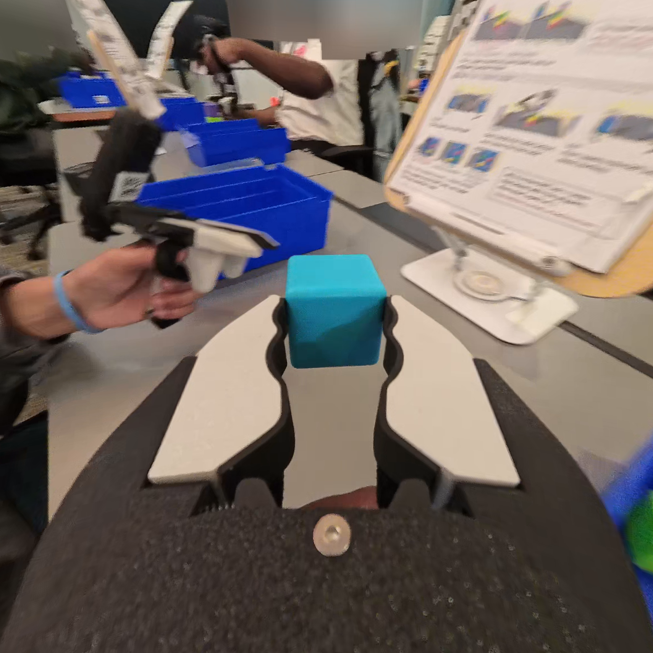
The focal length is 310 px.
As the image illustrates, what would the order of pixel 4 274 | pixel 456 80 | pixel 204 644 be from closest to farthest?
pixel 204 644, pixel 4 274, pixel 456 80

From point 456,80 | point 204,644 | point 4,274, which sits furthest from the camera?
point 456,80

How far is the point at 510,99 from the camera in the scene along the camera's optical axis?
1.086 ft

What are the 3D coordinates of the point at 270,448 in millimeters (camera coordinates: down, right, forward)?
(27, -12, 70)

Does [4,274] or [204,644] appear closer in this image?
[204,644]

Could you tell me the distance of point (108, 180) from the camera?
11.25 inches

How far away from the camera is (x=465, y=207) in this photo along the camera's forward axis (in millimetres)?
361

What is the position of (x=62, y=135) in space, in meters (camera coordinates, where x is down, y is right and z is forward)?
(-0.823, -1.127, 1.352)

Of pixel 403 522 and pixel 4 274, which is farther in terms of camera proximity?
pixel 4 274

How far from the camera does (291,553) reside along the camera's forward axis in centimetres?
4.8

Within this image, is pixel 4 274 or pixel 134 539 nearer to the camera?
pixel 134 539

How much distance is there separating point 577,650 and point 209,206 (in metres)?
0.679

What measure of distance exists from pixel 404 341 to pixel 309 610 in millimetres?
71

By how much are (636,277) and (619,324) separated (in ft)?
0.701

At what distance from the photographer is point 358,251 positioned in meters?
0.573

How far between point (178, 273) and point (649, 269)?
0.420 metres

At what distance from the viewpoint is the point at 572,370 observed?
0.359 m

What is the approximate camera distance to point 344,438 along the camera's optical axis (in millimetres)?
302

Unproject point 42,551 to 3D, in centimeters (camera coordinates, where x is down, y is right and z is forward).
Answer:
(3.7, -4.6, 5.3)

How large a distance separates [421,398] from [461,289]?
44.0 cm

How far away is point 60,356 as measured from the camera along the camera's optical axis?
38.4cm

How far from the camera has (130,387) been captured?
1.148 feet

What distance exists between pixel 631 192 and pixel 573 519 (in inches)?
13.51
